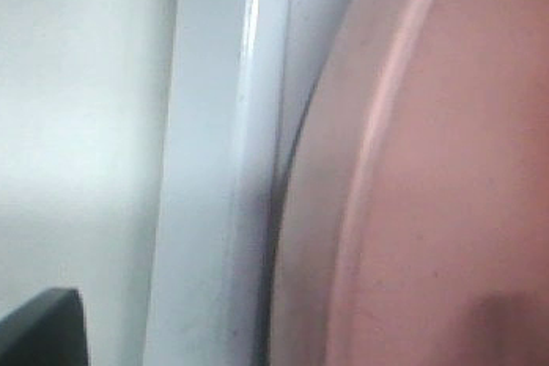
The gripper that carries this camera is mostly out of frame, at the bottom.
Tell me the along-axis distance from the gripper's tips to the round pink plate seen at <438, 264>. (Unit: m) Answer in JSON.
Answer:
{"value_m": 0.026}
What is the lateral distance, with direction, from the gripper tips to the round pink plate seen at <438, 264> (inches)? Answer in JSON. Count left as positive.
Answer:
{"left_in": -0.8}
